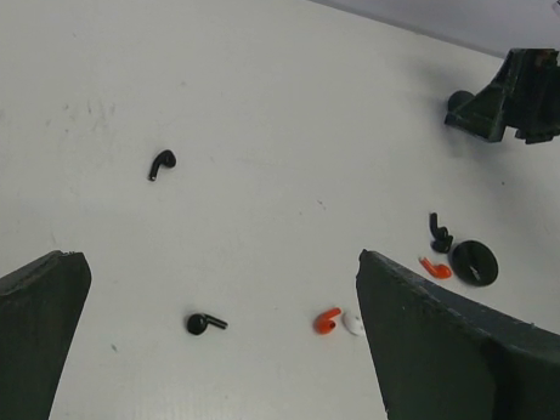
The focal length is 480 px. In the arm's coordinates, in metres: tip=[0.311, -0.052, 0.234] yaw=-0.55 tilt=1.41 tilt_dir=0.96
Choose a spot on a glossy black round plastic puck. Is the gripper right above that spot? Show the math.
Glossy black round plastic puck: pixel (475, 265)
Spot straight below the gripper: (103, 374)
Offset right in the image ≈ 0.351 m
Offset up in the image ≈ 0.126 m
Image right, in the arm's axes = (cos(yaw), sin(yaw)) = (cos(-0.55), sin(-0.55)) = (0.853, -0.523)
Image up, in the arm's axes = (-sin(yaw), cos(yaw)) = (0.523, 0.853)
Move = offset right · image right + offset up · image up = 0.351 · (0.853, -0.523) + 0.126 · (0.523, 0.853) = (0.365, -0.076) m
New position = tip + move = (0.311, -0.052) + (0.365, -0.076) = (0.676, -0.128) m
Length of the move = √(0.365² + (-0.076)²) = 0.373 m
Lined up (within 0.02 m)? 0.373 ≥ 0.02, so no
